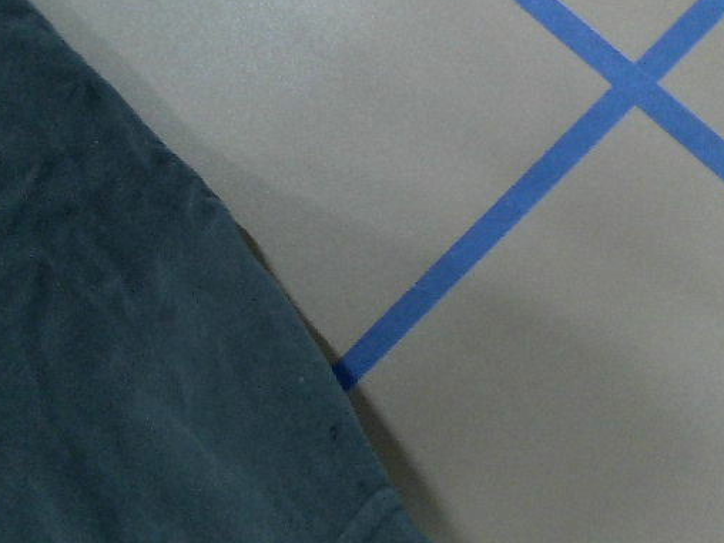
### Checking: how far is the spot at pixel (262,302) from my camera right now?
Its depth is about 226 mm.

### I'd like the distance from the camera to the spot at pixel (309,238).
It's roughly 237 mm from the lens.

### How far does the camera sit from the spot at pixel (33,499)?
Maybe 244 mm.

### Where along the depth axis is the spot at pixel (617,185), counting from the camera?
Depth: 217 mm.

### How far is the spot at pixel (364,486) from me, looking through this camera?
It's roughly 205 mm from the lens.

### What's the depth of the spot at pixel (669,140) in this frame?
Roughly 215 mm.

